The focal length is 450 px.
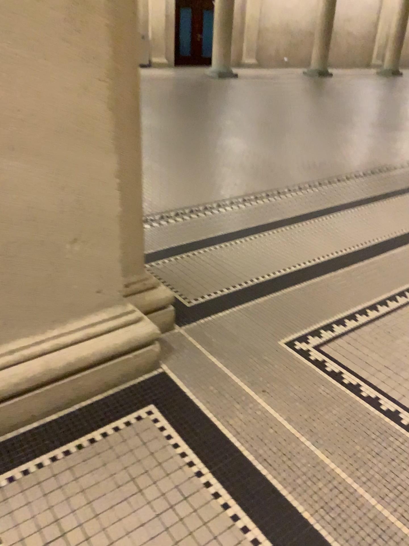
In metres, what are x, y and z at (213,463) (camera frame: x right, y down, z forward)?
(0.03, 0.57, 1.32)

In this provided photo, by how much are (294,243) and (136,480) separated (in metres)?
1.86

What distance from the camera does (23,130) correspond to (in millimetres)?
1175

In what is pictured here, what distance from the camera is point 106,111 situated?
50.7 inches

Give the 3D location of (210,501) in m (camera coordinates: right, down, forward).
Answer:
(0.02, 0.63, 1.22)

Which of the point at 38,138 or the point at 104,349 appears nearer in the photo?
the point at 38,138

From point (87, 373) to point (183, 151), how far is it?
342 centimetres

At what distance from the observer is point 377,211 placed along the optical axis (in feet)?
11.1

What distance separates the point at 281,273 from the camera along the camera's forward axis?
2.43 m

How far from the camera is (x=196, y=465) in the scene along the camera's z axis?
132cm

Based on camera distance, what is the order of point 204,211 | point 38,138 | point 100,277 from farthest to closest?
point 204,211, point 100,277, point 38,138

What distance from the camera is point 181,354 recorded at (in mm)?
1774

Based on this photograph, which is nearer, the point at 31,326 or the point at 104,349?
the point at 31,326

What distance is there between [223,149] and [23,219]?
367 centimetres

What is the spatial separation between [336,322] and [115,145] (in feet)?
4.07

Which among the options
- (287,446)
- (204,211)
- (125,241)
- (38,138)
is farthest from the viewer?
(204,211)

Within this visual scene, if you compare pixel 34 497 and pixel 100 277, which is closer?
pixel 34 497

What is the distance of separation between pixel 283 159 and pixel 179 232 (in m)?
2.12

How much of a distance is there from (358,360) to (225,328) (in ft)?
1.79

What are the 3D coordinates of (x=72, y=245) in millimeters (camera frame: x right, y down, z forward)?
(-401, -66, 1386)

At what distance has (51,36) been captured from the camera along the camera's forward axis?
113 cm

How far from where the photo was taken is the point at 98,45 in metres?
1.21

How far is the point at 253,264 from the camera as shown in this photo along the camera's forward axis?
251 centimetres
